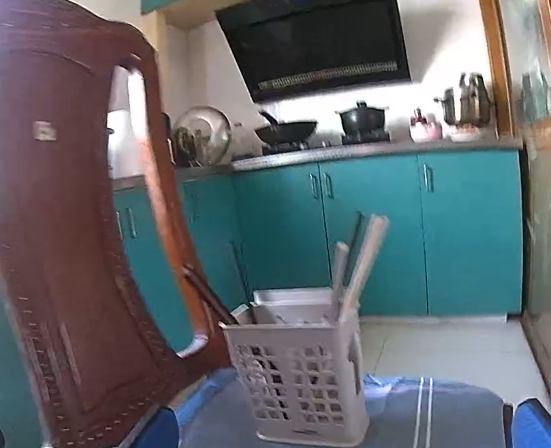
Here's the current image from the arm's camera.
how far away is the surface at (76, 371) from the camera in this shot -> approximately 36 centimetres
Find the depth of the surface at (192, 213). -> approximately 153 centimetres
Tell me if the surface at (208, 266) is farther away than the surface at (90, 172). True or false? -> true
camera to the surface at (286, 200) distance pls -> approximately 174 centimetres
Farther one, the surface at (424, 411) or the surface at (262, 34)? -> the surface at (262, 34)
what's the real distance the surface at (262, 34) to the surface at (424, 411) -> approximately 192 centimetres
